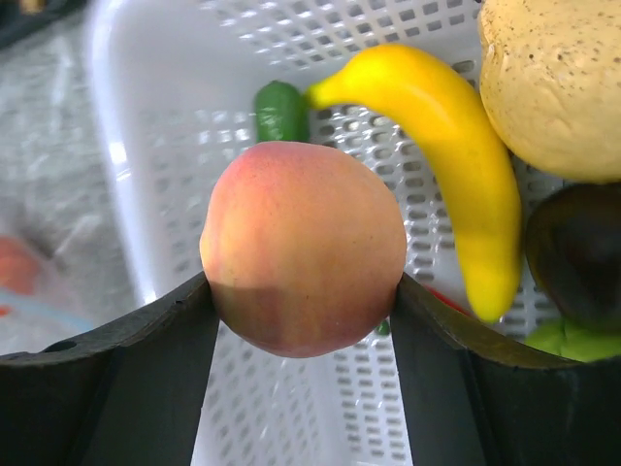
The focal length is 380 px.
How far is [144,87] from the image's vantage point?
16.9 centimetres

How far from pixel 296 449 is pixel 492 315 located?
0.513 feet

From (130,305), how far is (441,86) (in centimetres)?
31.3

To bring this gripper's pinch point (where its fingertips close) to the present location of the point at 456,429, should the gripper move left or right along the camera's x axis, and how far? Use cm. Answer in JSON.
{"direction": "right", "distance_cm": 3.3}

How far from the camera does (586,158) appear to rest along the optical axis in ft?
0.452

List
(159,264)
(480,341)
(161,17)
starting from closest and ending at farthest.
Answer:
(480,341) < (161,17) < (159,264)

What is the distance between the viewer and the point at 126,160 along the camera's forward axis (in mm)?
168

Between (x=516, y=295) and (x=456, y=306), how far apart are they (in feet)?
0.108

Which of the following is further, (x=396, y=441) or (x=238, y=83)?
(x=396, y=441)

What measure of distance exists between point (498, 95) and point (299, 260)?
0.105 metres

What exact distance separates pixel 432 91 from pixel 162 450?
0.168 m

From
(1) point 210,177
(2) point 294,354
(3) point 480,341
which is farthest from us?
(1) point 210,177

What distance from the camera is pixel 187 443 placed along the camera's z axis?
0.109m

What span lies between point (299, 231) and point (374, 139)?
132 millimetres

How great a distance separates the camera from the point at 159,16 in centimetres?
15.5

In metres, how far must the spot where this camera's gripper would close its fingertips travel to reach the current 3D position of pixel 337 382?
0.151

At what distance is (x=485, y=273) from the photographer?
185mm

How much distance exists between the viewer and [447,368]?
0.258ft

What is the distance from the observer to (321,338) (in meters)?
0.115

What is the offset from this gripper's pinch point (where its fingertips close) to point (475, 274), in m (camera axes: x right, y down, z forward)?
(0.083, 0.003, 0.039)

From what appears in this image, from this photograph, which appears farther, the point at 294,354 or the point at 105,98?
the point at 105,98

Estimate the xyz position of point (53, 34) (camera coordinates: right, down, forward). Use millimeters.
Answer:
(-212, -158, 303)

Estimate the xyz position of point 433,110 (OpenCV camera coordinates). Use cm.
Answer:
(5.2, -5.5, 17.3)

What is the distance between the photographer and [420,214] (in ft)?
0.726

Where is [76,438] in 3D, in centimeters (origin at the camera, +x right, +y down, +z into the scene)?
(-4.1, 3.5, 6.3)

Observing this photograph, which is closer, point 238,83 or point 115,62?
point 115,62

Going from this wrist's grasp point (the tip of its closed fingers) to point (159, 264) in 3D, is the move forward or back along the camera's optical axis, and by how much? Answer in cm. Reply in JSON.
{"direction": "forward", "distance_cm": 2.9}
